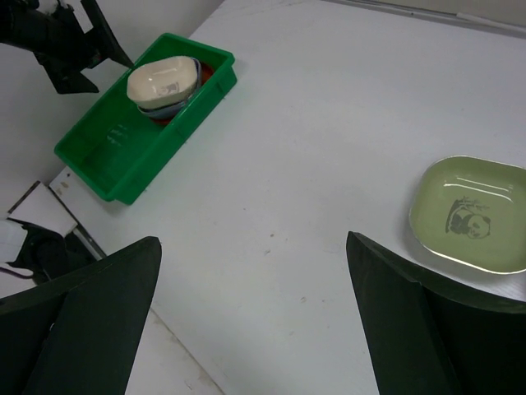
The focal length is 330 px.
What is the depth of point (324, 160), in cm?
52.4
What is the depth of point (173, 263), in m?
0.529
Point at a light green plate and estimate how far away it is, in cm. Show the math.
Pixel: (468, 210)
Edges: (463, 263), (484, 160)
Span in pixels = √((484 − 463)² + (263 − 160)²) = 105 px
Physical span ≈ 13.4 cm
Distance = focal length × physical span ÷ span in pixels = 330 × 13.4 ÷ 105 = 42.1 cm
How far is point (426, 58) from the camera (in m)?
0.549
